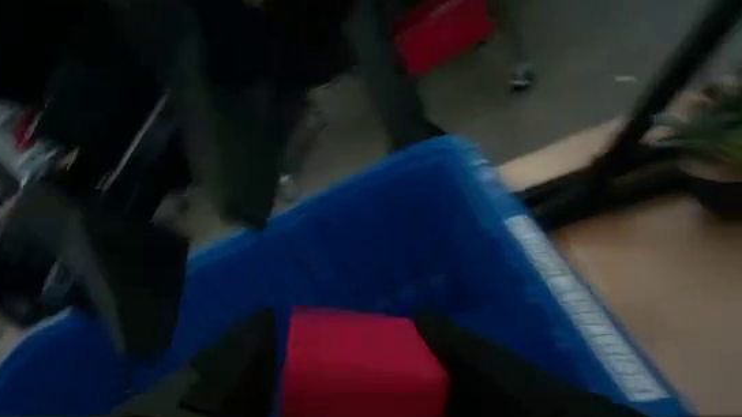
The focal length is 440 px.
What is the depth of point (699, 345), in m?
0.345
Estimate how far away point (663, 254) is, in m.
0.420
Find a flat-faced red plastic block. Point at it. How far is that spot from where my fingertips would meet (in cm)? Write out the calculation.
Where the fingertips would meet: pixel (350, 326), depth ≈ 11.0 cm
Flat-faced red plastic block: pixel (366, 380), depth ≈ 7.8 cm
Ahead = object depth - fingertip depth = 7.8 - 11.0 = -3.2 cm
Right of the fingertips ≈ 0.0 cm
Down from the fingertips ≈ 0.4 cm
Distance = √(ahead² + right² + down²) = √((-3.2)² + 0.0² + 0.4²) = 3.2 cm
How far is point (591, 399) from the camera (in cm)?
6.3
